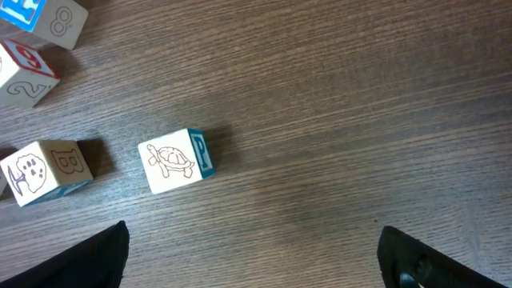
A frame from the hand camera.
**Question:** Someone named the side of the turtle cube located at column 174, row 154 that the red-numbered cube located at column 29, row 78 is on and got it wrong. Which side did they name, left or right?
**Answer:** Right.

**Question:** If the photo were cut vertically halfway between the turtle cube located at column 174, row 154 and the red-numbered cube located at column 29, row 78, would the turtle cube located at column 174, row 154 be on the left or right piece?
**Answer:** Right.

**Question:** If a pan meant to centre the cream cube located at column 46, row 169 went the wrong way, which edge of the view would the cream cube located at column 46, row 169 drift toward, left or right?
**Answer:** Left.

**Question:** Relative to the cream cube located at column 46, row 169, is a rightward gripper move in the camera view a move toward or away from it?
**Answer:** Away from.

